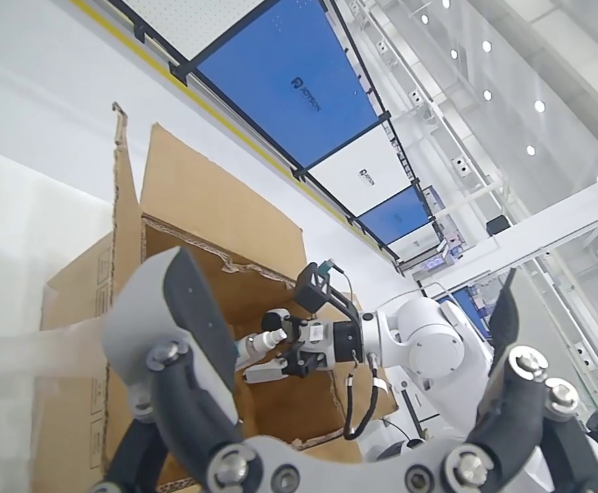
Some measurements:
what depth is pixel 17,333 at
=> 34.0 centimeters
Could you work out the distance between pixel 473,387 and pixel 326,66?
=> 261.6 centimeters
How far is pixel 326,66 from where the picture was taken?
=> 246.1 centimeters
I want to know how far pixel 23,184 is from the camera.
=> 42.1 centimeters
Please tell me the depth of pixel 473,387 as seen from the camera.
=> 37.0 centimeters
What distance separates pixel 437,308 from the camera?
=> 42.0 centimeters
